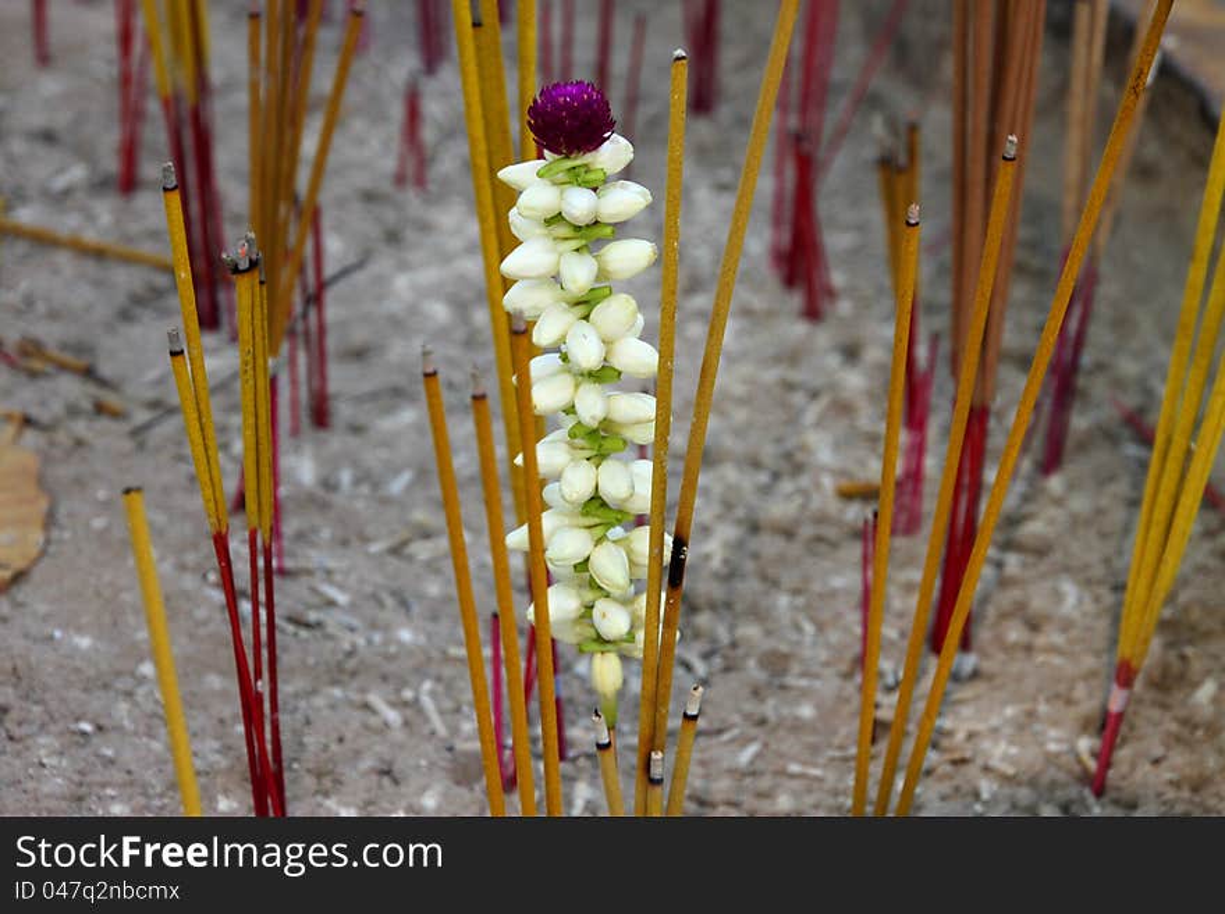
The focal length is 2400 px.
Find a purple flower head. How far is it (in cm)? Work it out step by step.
Position in the image: (570, 118)
Endpoints: (528, 116), (615, 121)
Apparent size = √((615 - 528)² + (121 - 116)²) = 87 px
Real size ≈ 2.2 cm
Depth = focal length × real size / apparent size = 2400 × 2.2 / 87 = 60.7 cm
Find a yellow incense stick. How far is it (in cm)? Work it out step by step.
Position in the image: (661, 423)
Endpoints: (639, 813), (678, 50)
Apparent size = √((678 - 639)² + (813 - 50)²) = 764 px
Real size ≈ 20.0 cm
Depth = focal length × real size / apparent size = 2400 × 20.0 / 764 = 62.8 cm
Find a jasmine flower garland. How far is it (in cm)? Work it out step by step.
Position in the image: (588, 372)
Endpoints: (565, 82), (610, 722)
Apparent size = √((610 - 565)² + (722 - 82)²) = 642 px
Real size ≈ 16.8 cm
Depth = focal length × real size / apparent size = 2400 × 16.8 / 642 = 62.8 cm
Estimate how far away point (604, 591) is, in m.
0.656
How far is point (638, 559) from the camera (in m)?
0.658
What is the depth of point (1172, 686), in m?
0.870
